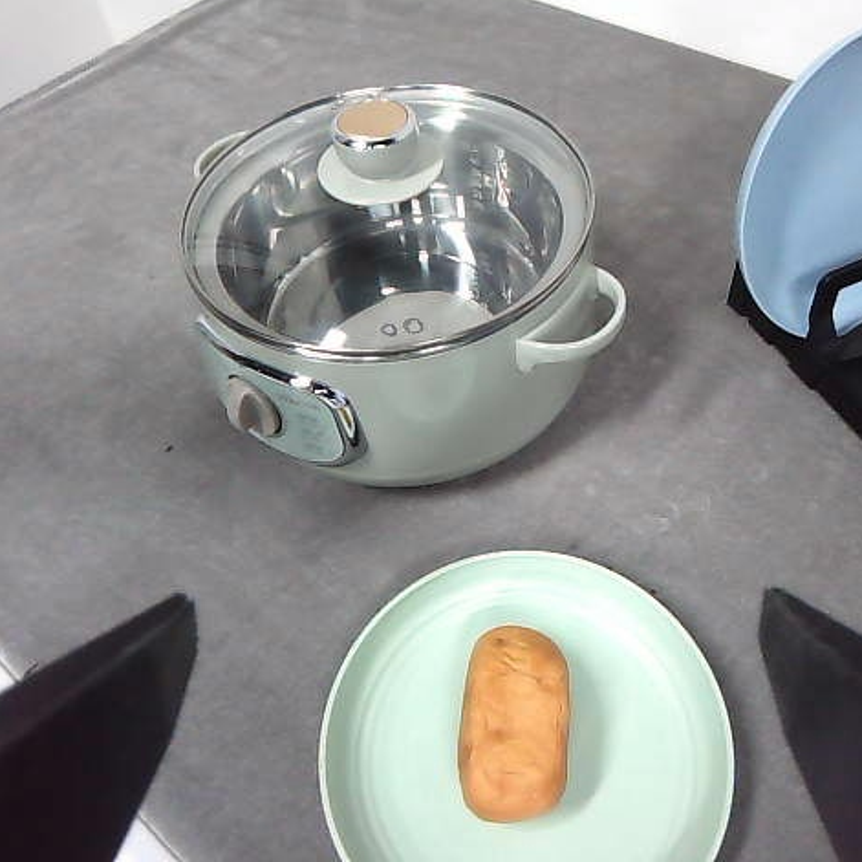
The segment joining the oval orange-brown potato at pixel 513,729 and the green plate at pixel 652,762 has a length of 8 centimetres.
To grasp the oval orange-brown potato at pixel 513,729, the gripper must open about 5 centimetres.
